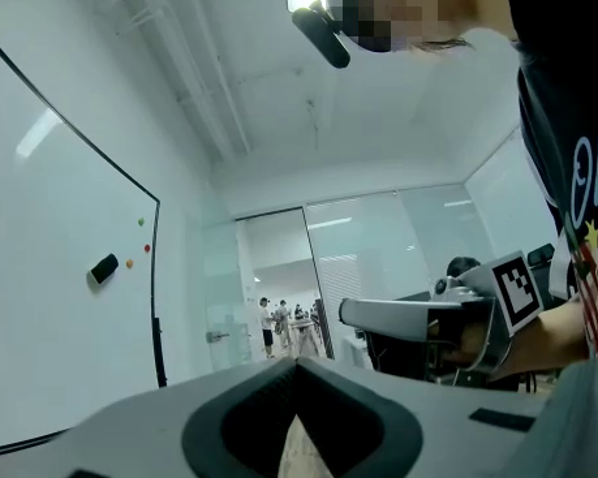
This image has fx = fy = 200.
Q1. how far away is the surface at [258, 142] from the camera in this shot
Options: 1.41 m | 0.75 m | 2.65 m
A1. 2.65 m

Q2. depth check: the surface at [361, 162] beyond the surface at [413, 311]?
Options: Yes | No
A2. Yes

Q3. Estimate the camera's range to the surface at [352, 130].
Options: 2.70 m | 4.07 m
A3. 2.70 m

Q4. For my depth test, please say which of the surface at [258, 149] and the surface at [392, 228] is the farther object.
Options: the surface at [258, 149] | the surface at [392, 228]
A4. the surface at [258, 149]

Q5. Let me check the distance from the surface at [358, 175] to the surface at [361, 162].
Options: 0.23 m | 0.11 m
A5. 0.23 m

